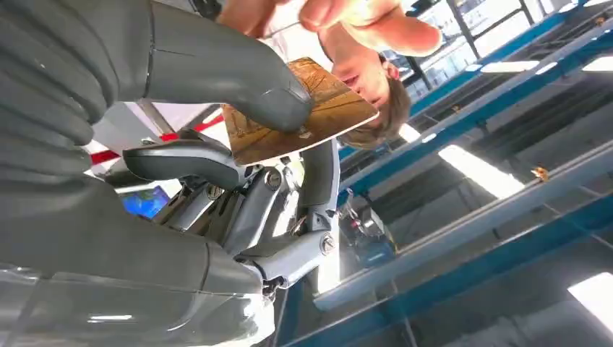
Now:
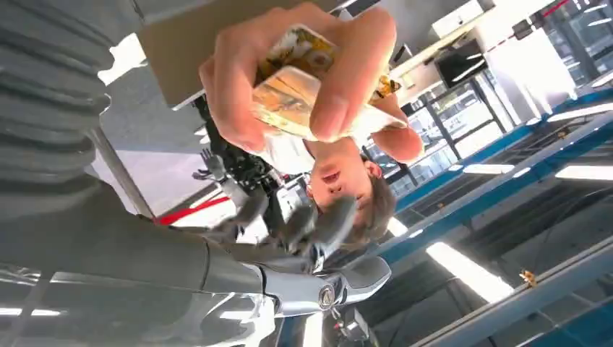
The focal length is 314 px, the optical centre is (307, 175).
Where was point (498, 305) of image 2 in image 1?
[505, 201]
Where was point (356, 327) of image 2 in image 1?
[373, 224]
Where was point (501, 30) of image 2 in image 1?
out of view
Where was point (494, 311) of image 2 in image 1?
[501, 207]
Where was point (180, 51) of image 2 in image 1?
out of view
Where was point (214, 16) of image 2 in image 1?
out of view
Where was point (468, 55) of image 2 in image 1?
out of view
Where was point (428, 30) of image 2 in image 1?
out of view
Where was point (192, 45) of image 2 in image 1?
out of view
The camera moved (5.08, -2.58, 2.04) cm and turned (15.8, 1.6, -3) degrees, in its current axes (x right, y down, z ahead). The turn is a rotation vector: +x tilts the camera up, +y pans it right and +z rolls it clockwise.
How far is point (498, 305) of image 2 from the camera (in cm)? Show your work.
In image 1: (505, 201)
Lens distortion: small
Without the rotation = (505, 201) rotated by (-15.8, -1.6, 3) degrees = (502, 302)
Parallax in x = 502 - 498 = 4 px, too small to triangulate
Depth by eye ~ 223.0 cm
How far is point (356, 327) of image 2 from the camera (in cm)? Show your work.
In image 1: (373, 224)
Lens distortion: small
Without the rotation = (373, 224) rotated by (-15.8, -1.6, 3) degrees = (364, 322)
Parallax in x = 364 - 356 = 8 px, too small to triangulate
Depth by eye ~ 210.0 cm
